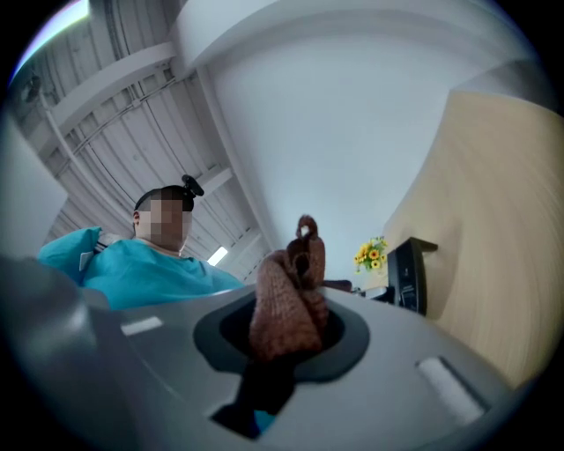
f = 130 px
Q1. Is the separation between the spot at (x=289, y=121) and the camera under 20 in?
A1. no

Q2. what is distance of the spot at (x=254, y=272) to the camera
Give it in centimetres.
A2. 422.0 cm, roughly.

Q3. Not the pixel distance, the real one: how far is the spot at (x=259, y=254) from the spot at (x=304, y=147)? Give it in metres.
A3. The distance is about 3.666 m.

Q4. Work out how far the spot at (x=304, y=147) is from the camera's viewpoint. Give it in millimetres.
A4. Looks like 951 mm.

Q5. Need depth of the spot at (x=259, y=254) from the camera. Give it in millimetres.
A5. I'd say 4115 mm.

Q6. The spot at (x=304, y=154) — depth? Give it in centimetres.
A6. That's 100.1 cm.

